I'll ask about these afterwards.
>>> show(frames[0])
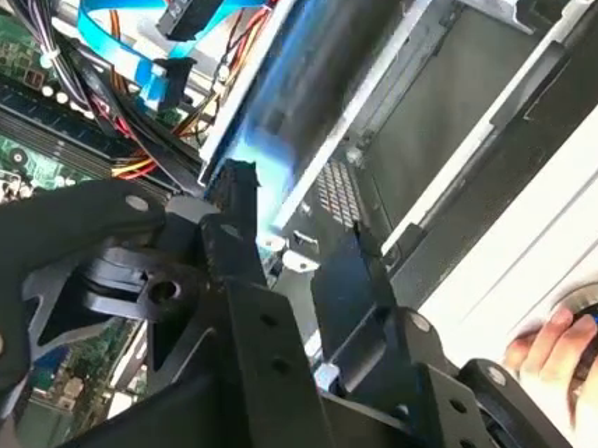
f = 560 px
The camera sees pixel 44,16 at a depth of 25 cm.
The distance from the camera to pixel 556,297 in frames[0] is 45 cm.
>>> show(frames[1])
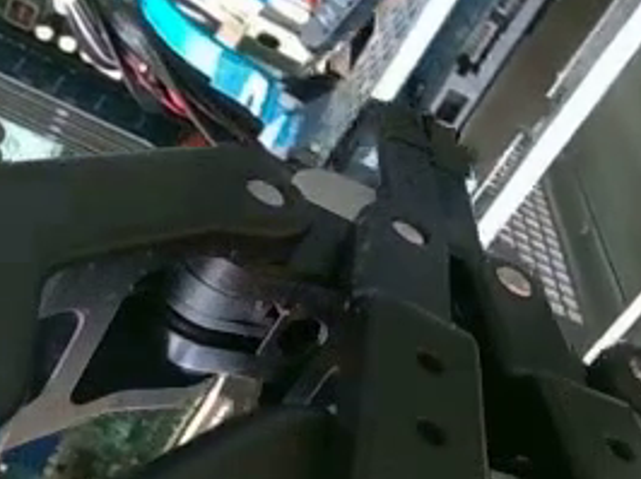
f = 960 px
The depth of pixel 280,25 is 36 cm.
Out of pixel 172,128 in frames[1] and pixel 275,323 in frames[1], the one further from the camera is pixel 172,128 in frames[1].
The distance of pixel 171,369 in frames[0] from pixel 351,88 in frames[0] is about 14 cm.
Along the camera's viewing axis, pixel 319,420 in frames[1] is 9 cm out.
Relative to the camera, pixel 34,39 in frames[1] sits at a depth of 35 cm.
